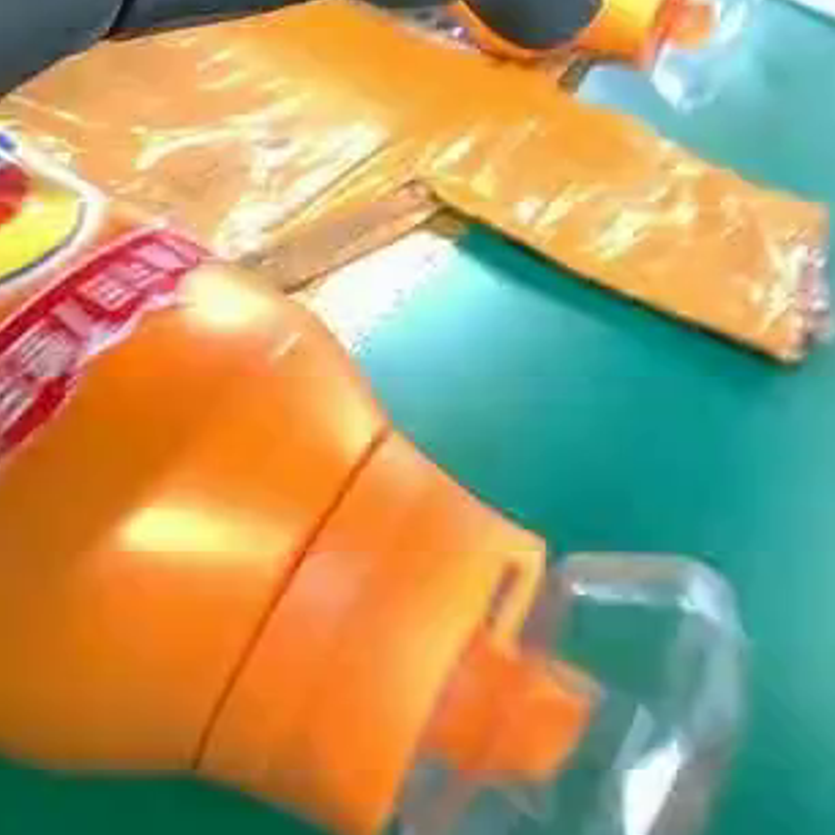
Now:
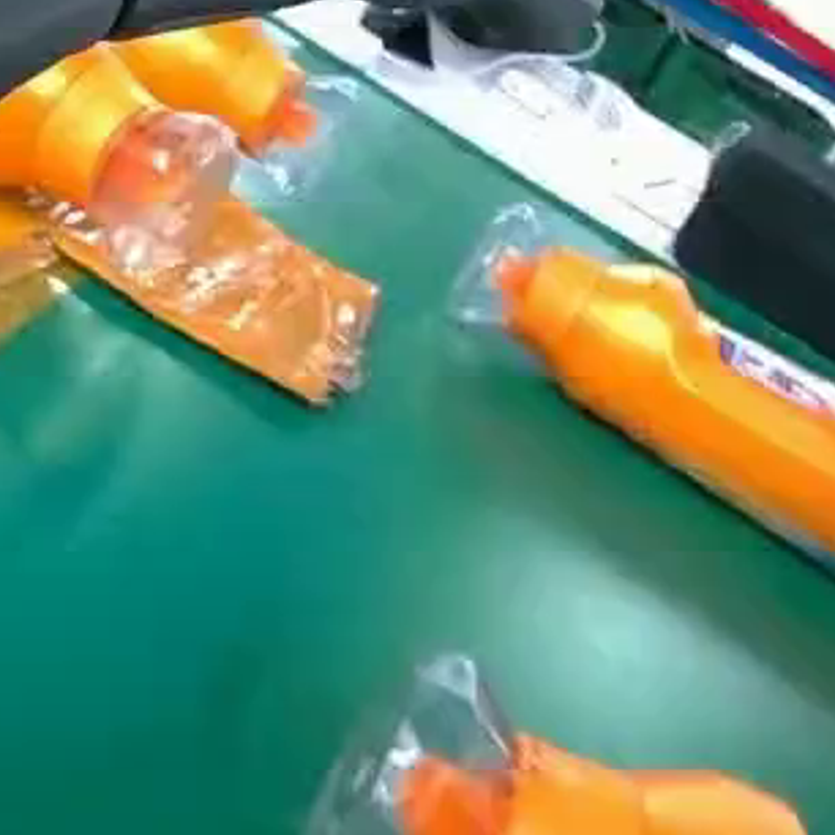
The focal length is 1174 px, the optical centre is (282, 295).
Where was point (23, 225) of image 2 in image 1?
[388, 171]
